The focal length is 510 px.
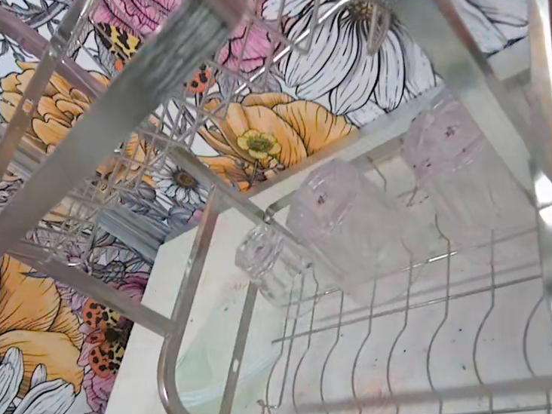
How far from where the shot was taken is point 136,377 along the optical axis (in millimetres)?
766

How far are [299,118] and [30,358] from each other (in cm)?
55.9

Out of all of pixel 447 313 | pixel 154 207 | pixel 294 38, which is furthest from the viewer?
pixel 154 207

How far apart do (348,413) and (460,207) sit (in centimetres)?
20.6

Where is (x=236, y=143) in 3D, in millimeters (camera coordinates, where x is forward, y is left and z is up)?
(784, 61, 82)

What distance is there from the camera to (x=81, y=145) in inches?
6.19

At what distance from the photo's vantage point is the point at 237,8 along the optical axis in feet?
0.390

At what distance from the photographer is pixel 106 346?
2.931 ft

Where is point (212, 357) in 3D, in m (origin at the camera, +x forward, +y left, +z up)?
(0.646, 0.085, -0.188)

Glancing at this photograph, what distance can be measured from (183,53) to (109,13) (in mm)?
591

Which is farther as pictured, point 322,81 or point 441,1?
point 322,81

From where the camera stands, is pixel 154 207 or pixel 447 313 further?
pixel 154 207

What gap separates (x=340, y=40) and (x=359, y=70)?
1.72 inches

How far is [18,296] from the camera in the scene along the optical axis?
817mm

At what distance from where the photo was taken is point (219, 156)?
31.99 inches

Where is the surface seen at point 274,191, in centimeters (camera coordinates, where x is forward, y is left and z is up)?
(75.1, 0.4, 1.5)

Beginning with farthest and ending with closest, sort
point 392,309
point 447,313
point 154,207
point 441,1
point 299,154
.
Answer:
point 154,207 > point 299,154 > point 392,309 > point 447,313 > point 441,1

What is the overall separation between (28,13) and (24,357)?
476mm

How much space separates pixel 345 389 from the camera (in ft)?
1.497

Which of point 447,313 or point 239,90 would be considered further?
point 239,90

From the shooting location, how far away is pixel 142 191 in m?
0.930

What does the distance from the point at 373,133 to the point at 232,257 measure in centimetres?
25.5

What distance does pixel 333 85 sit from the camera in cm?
66.5
